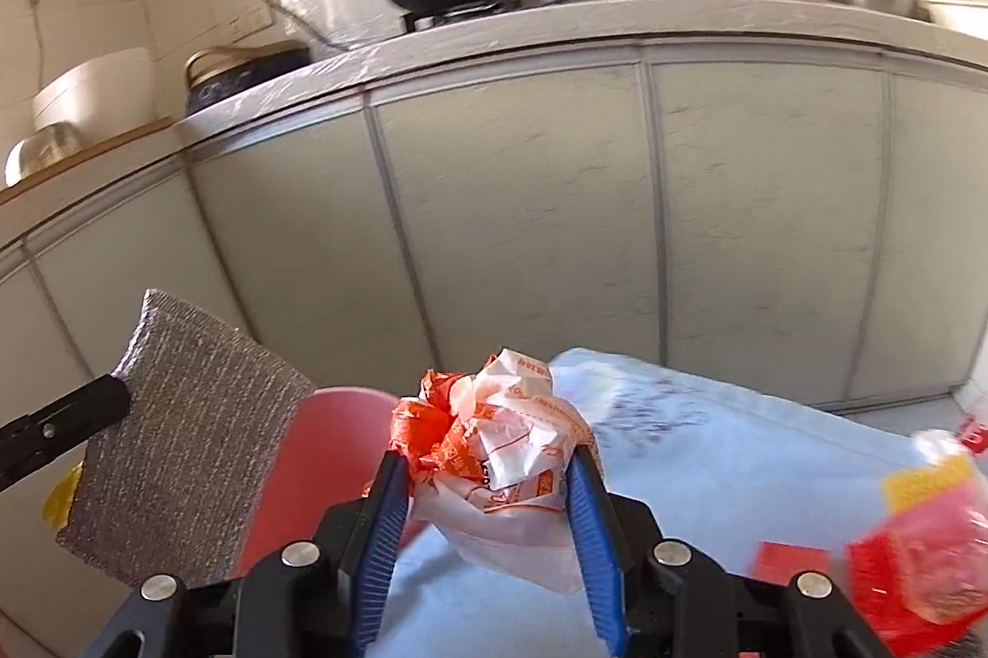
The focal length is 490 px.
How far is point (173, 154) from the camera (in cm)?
70.4
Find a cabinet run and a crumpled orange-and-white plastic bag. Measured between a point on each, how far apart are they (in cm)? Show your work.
Cabinet run: pixel (524, 225), depth ≈ 71.8 cm
Crumpled orange-and-white plastic bag: pixel (500, 440), depth ≈ 11.8 cm
Offset across the image ≈ 19.9 cm
Depth offset = 71.8 - 11.8 = 60.0 cm
Distance = √(offset across the image² + depth offset²) = √(19.9² + 60.0²) = 63.2 cm
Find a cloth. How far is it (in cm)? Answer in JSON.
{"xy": [182, 448], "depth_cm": 17.5}
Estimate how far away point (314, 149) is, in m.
0.699
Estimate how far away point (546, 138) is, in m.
0.641
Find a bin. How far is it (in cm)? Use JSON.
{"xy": [325, 448], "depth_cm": 45.6}
